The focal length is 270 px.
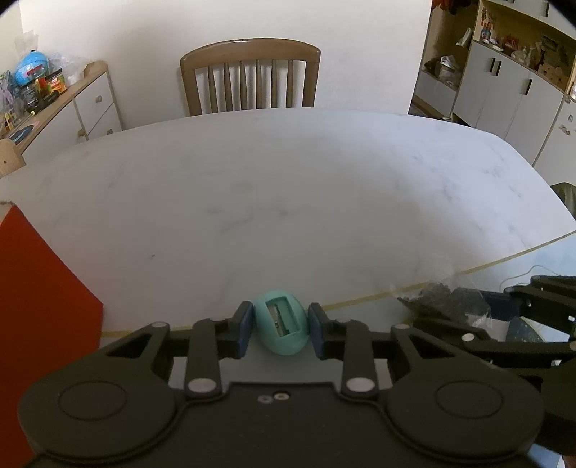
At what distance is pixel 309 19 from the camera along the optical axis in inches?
27.62

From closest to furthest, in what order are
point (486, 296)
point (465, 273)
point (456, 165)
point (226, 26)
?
point (486, 296) < point (465, 273) < point (456, 165) < point (226, 26)

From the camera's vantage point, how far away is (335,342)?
0.096 metres

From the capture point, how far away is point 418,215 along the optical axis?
0.238m

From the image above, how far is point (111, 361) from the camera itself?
0.199 feet

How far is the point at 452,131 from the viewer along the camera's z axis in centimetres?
37.0

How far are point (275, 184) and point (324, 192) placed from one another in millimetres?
47

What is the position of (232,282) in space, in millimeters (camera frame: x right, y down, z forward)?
(-36, 26, 189)

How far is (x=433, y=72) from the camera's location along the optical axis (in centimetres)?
193.4

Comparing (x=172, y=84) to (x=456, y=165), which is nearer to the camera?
(x=456, y=165)

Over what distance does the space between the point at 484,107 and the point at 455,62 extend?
1.991 feet

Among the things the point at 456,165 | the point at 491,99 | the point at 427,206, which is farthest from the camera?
the point at 491,99

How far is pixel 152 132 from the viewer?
321mm

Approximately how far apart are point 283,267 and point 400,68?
1.166 metres

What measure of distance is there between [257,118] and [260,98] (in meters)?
0.613

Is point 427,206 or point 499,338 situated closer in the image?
point 499,338

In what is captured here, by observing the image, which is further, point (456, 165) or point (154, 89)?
point (154, 89)

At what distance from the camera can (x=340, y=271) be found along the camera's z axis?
19.8 centimetres

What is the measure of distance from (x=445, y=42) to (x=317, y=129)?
2.746m

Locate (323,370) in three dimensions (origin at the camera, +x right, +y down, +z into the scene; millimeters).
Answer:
(25, 77, 153)

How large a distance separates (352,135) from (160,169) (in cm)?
23.9

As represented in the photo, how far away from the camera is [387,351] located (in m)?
0.088

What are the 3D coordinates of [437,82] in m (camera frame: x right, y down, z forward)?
(1.482, -1.576, 1.913)
